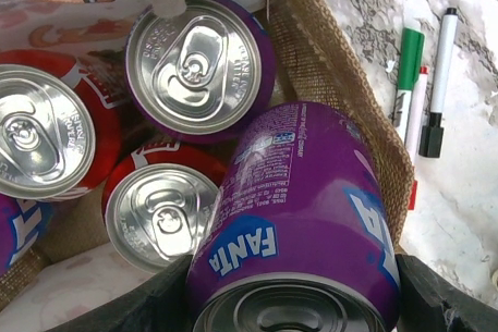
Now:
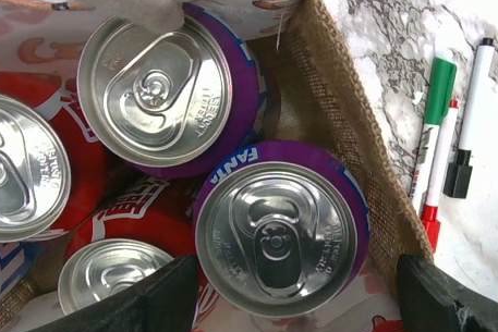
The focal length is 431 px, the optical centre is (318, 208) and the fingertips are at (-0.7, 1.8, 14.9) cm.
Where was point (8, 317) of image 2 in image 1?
[26, 281]
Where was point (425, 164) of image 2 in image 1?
[400, 128]
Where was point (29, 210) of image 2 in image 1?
[60, 170]
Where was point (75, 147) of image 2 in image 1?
[96, 112]
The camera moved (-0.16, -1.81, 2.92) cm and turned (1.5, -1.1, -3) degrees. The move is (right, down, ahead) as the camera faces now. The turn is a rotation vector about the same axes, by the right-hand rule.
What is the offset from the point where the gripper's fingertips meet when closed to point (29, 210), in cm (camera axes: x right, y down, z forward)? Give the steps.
Match in image 1: (60, 170)
Lens distortion: small
With the camera's turn undone = (60, 170) rotated by (-1.5, 1.1, 3) degrees = (74, 169)
Disparity in x = 74 - 29 = 45 px
Pixels from centre = 74 - 318 = -244 px
Depth = (focal length * move right - pixels from centre * move ahead) / disparity = (431 * (-0.16) - (-244) * 2.92) / 45 = (-68.96 - (-712.48)) / 45 = 643.52 / 45 = 14.3 cm
Right of the camera = (x - centre x) * depth / focal length = (29 - 318) * 14.3 / 431 = -9.6 cm
Down from the camera = (y - centre y) * depth / focal length = (210 - 208) * 14.3 / 431 = 0.1 cm
From the fingertips = (right, down, depth) - fingertips = (-9.6, 0.1, 14.3) - (-0.7, 1.8, 14.9) = (-8.9, -1.7, -0.6) cm
Would the fingertips close on that exact spot? no
